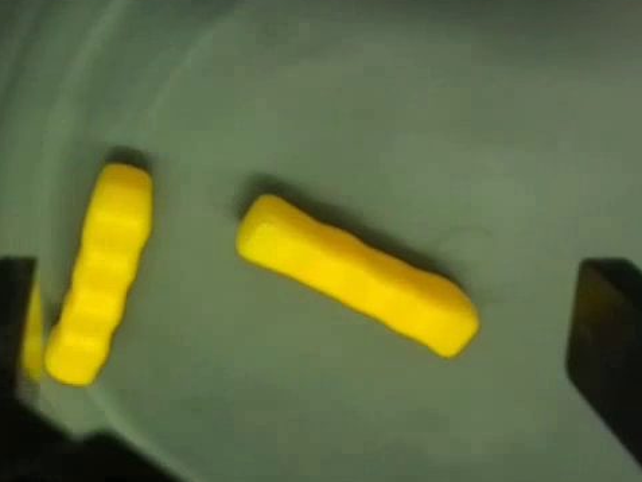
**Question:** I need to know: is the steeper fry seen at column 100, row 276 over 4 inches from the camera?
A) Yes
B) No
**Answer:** A

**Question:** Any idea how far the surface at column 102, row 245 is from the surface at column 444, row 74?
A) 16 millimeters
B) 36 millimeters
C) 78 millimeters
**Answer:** C

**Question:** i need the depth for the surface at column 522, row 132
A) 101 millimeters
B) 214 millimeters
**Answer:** B

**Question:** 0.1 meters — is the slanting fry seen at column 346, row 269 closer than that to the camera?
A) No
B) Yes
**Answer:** A

